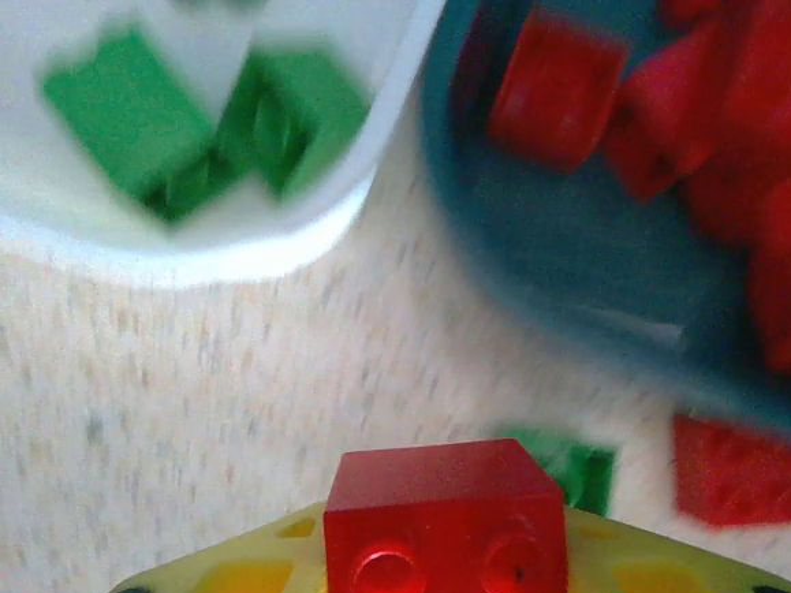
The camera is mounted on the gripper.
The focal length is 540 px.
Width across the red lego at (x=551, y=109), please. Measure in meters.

around 0.032 m

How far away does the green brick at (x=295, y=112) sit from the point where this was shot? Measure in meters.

around 0.143 m

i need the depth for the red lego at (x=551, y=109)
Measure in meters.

around 0.154 m

